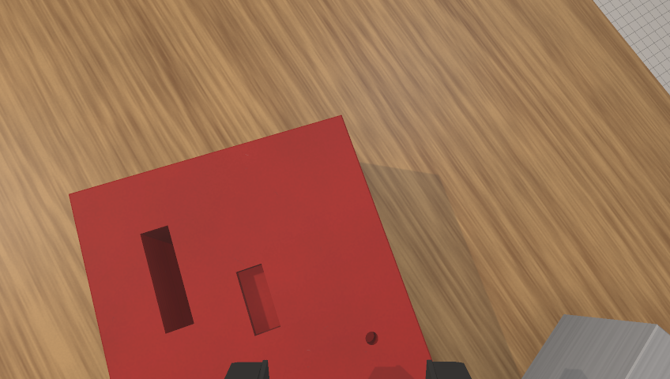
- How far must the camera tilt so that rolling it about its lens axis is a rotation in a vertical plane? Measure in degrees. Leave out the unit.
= 76
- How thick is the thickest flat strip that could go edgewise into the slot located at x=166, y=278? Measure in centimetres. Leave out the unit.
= 0.9
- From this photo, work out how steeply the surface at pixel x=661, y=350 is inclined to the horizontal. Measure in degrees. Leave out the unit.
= 0
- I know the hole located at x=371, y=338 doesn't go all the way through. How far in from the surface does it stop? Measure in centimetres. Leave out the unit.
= 0.8
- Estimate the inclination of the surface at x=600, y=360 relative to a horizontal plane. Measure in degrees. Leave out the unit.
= 90
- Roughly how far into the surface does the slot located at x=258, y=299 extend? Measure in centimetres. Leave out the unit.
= 0.5
